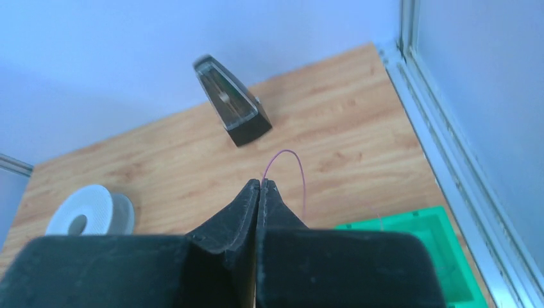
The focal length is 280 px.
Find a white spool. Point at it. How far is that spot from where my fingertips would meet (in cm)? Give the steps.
Where the fingertips would meet: at (258, 186), depth ≈ 14.9 cm
White spool: at (95, 213), depth ≈ 60.4 cm
Forward = object depth - fingertip depth = 60.4 - 14.9 = 45.5 cm
Right of the fingertips ≈ -37.9 cm
Down from the fingertips ≈ 11.7 cm
Straight-line distance = sqrt(forward^2 + right^2 + down^2) = sqrt(45.5^2 + (-37.9)^2 + 11.7^2) = 60.4 cm
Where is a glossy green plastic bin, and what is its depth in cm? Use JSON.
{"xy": [424, 222], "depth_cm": 38.5}
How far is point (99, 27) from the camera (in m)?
0.541
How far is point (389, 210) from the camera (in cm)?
45.3
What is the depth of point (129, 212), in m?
0.642
